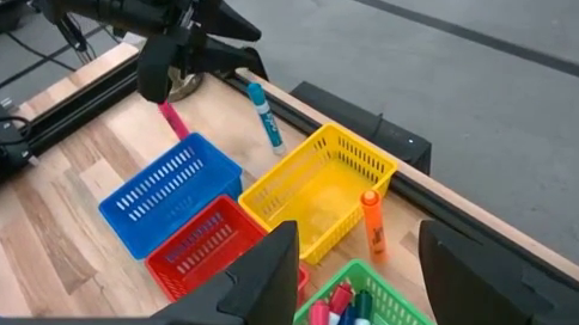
Prompt: For this image, determine the depth of the spot at 23,110.
Response: Estimated at 0.761 metres.

Prompt: what is distance of the spot at 391,245 to the camera
Response: 0.427 metres or so.

Prompt: Which sits further from the lens, the spot at 34,164 or the spot at 290,57?
Response: The spot at 290,57, I'd say.

Prompt: Along the viewing direction, how far away is the spot at 273,292?
Response: About 0.074 metres.

Prompt: How far is the spot at 280,184 from where the picture was taken?
Response: I'd estimate 0.476 metres.

